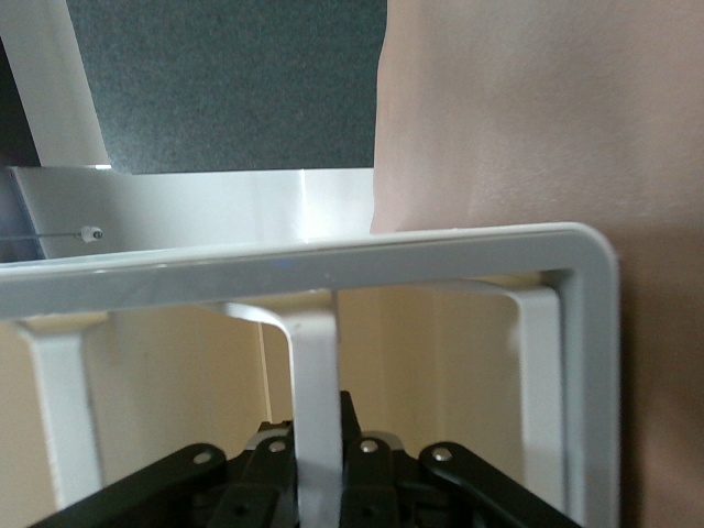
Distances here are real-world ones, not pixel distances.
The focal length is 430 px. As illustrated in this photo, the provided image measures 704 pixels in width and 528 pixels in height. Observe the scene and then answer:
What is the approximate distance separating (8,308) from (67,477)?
4.8cm

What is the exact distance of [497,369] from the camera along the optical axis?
15.0 cm

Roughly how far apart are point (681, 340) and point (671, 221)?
0.031m

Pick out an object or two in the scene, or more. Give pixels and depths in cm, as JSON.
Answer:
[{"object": "white drawer handle", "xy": [312, 407], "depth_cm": 11.3}]

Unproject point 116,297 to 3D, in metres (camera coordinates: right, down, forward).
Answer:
(-0.061, 0.007, 0.108)

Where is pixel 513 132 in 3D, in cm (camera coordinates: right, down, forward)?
(7.1, -6.1, 19.0)

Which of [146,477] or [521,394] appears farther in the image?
[521,394]

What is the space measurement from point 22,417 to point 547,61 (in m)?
0.235

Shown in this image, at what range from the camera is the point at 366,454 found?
0.384 ft

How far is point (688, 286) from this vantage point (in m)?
0.105

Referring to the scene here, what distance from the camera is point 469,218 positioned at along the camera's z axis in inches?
9.76

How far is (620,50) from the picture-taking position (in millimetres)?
124

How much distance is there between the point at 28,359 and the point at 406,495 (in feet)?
0.446

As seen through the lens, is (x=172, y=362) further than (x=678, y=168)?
Yes

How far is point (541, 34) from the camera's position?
16.4cm

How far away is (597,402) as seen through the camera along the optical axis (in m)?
0.121

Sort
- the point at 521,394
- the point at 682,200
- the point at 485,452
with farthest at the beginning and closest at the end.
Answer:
the point at 485,452 > the point at 521,394 > the point at 682,200

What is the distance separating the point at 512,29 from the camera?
18.6 cm
